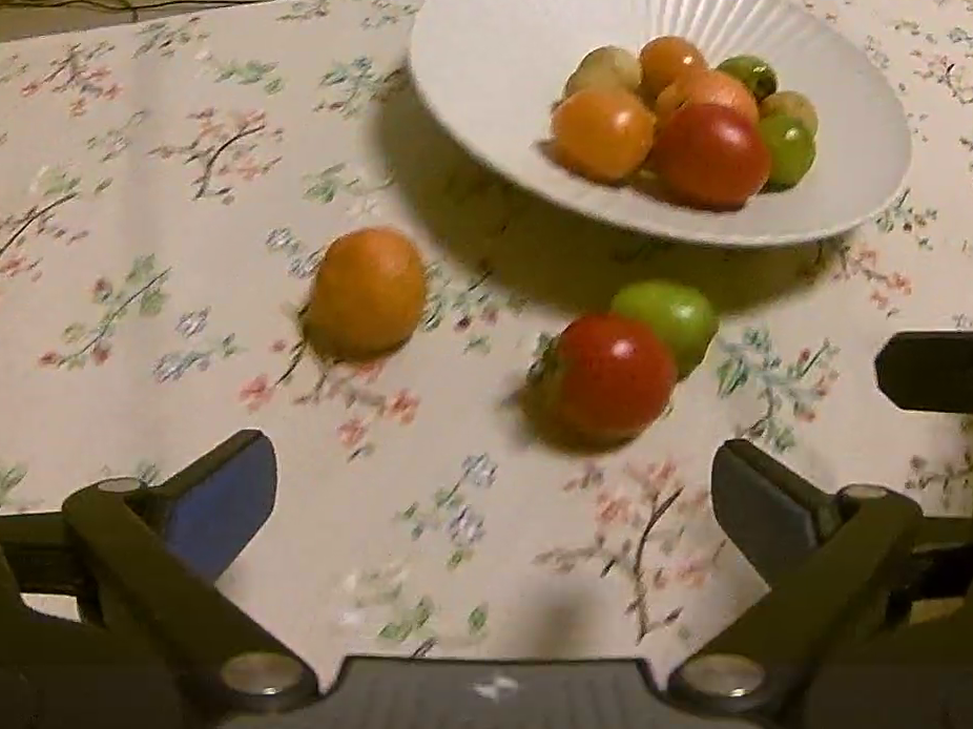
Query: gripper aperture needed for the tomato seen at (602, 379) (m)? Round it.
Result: approximately 0.04m
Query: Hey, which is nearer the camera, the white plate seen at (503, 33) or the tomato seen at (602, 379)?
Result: the tomato
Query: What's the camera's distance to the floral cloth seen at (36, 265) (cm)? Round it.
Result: approximately 25cm
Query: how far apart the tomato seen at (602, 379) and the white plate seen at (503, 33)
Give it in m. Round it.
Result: approximately 0.18m
